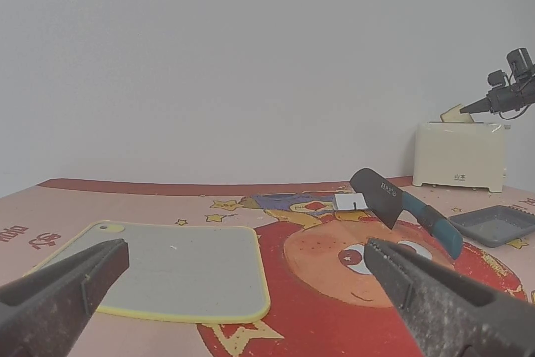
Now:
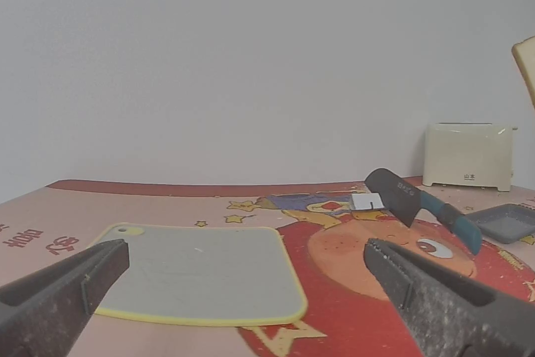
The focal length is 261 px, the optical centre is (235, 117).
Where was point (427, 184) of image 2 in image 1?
[417, 185]
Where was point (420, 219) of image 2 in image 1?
[403, 220]
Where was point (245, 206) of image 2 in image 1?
[228, 205]
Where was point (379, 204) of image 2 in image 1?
[363, 204]
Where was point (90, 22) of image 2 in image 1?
[81, 24]
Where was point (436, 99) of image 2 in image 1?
[428, 98]
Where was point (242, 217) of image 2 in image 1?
[223, 216]
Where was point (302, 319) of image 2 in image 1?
[262, 319]
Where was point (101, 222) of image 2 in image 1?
[85, 219]
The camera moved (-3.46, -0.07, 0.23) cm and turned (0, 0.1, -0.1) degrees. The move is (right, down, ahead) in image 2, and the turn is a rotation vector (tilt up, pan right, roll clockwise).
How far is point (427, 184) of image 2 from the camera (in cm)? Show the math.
Match in image 1: (417, 185)
Lens distortion: too large to triangulate
Depth ≈ 55.3 cm
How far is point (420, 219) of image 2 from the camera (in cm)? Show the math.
Match in image 1: (403, 220)
Lens distortion: too large to triangulate
Depth ≈ 37.3 cm
